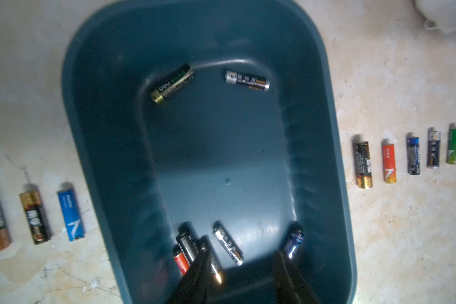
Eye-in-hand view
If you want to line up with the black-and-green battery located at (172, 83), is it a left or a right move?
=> left
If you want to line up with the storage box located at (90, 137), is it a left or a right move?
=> left
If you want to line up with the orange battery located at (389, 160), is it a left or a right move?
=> right
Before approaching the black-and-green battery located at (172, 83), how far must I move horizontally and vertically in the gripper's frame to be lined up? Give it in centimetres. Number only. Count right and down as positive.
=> (-6.6, -7.3)
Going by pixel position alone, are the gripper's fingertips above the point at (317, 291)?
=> yes
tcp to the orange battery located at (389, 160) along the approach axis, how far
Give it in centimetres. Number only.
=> 11.8
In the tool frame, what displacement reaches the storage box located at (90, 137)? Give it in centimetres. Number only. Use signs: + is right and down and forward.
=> (-9.5, -5.1, 3.9)
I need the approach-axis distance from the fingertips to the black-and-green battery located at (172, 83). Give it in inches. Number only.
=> 4.1
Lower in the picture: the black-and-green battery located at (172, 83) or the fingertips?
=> the fingertips
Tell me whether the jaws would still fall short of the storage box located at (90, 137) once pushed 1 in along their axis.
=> yes
